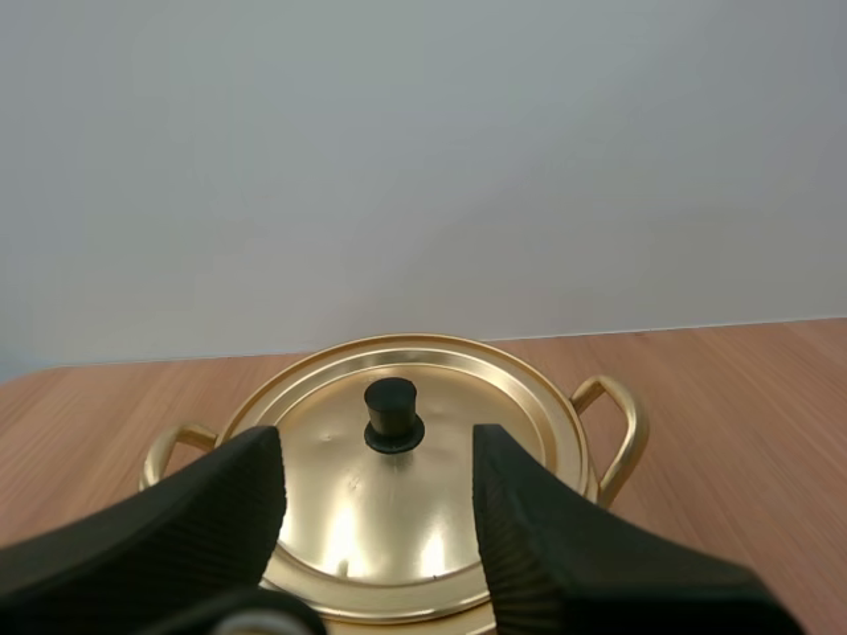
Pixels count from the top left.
### How long does the lid knob at (395, 426) measure from end to end?
I'd put the lid knob at (395, 426) at 32 mm.

### Do you know how wide the lid knob at (395, 426) is?
I'd say 20 mm.

### please estimate depth for the lid knob at (395, 426)
Close to 214 mm.

